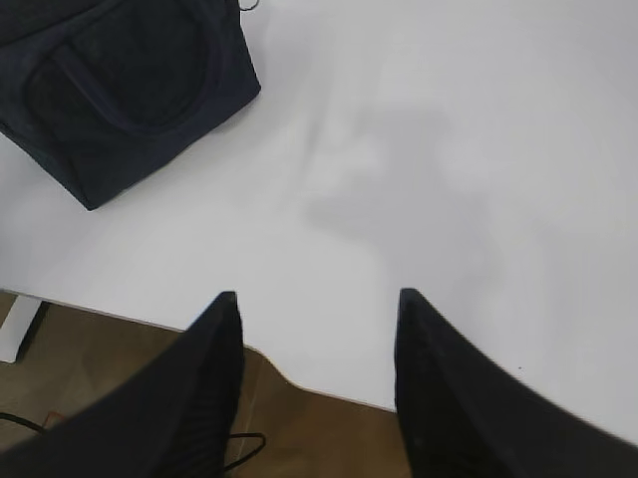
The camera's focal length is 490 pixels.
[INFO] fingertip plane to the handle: 290 mm.
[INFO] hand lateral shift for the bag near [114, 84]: Left 152 mm.
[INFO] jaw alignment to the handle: Left 181 mm / up 34 mm.
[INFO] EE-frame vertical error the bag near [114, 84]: Up 12 mm.
